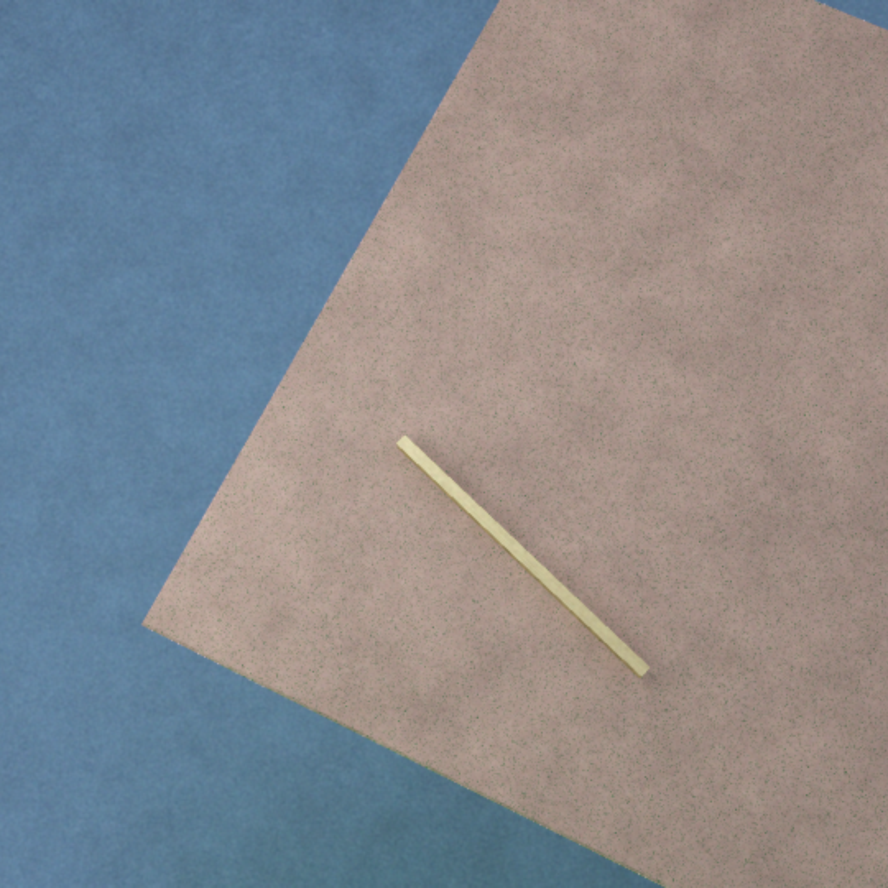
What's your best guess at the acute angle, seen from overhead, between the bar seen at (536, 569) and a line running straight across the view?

45°

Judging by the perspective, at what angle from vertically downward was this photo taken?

17°

